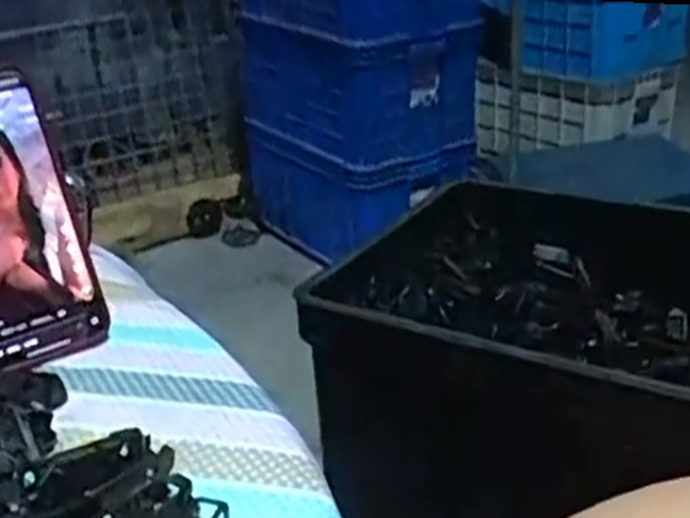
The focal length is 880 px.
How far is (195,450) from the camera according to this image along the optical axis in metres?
0.399

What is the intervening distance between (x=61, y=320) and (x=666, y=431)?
0.609 m

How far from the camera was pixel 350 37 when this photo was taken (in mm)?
2611

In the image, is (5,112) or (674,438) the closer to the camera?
(5,112)

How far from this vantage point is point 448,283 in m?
1.033

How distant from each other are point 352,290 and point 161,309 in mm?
415

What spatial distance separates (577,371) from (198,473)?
17.92 inches

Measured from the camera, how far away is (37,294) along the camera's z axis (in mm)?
479

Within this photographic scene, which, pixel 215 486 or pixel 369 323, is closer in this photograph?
pixel 215 486

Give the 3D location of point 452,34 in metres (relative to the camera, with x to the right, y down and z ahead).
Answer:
(0.290, -0.605, 2.371)

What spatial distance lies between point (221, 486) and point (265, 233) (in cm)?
239.0

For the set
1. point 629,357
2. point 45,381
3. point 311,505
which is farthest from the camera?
point 629,357

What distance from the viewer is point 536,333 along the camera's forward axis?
1.015m

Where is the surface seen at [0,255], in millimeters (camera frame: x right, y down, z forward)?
(-187, -2, 470)

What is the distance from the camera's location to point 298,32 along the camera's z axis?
248.4 centimetres

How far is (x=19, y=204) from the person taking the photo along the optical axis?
48.0 cm

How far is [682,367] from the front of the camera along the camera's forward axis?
1.039 meters

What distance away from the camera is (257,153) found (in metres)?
2.615

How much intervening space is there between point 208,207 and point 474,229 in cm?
179.3

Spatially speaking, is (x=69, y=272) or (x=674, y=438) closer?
(x=69, y=272)

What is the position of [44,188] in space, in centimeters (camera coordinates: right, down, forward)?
(-16.9, -4.0, 48.6)

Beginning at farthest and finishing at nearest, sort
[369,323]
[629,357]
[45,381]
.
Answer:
[629,357]
[369,323]
[45,381]

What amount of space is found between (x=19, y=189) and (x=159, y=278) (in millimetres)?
2281
